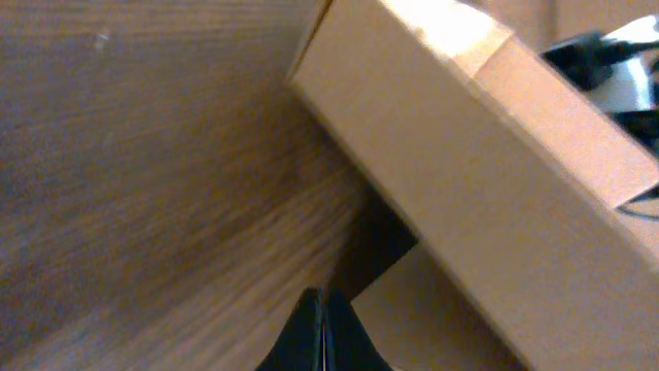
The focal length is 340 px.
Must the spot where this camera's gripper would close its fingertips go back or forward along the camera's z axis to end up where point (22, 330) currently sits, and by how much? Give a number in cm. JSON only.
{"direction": "back", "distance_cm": 2.3}

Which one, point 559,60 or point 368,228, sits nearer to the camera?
point 368,228

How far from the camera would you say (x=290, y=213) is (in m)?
0.13

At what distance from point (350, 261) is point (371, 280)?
2.3 cm

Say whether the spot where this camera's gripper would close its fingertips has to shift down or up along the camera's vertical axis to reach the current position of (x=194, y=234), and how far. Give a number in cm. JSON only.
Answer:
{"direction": "up", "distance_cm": 1.9}

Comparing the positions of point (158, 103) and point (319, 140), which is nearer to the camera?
point (158, 103)

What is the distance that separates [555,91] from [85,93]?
0.23m

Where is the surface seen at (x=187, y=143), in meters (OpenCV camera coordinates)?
(-0.042, -0.013, 0.099)

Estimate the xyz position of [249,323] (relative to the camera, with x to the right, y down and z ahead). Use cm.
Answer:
(-2.9, 4.8, 11.8)

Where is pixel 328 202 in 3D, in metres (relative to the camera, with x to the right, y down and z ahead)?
(-0.001, 0.007, 0.149)

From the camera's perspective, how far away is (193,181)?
101 mm

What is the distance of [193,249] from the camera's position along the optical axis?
3.98 inches

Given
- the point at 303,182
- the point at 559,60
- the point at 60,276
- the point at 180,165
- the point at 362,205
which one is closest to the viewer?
the point at 60,276

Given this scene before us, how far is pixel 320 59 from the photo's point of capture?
10.9 centimetres

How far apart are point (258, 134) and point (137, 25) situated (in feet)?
0.15

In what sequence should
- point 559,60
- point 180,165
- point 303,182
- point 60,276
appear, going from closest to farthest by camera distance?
1. point 60,276
2. point 180,165
3. point 303,182
4. point 559,60

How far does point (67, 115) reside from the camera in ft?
0.25

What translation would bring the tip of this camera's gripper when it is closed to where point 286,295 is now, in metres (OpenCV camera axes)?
(-0.016, 0.009, 0.036)

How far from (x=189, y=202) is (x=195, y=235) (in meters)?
0.01

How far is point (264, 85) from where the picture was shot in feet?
0.39

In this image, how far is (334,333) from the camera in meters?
0.07

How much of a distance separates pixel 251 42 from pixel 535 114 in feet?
0.57

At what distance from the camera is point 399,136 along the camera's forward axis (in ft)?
0.34

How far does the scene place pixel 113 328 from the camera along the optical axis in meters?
0.09

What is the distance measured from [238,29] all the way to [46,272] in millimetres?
87

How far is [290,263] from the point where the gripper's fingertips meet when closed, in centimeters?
4.0
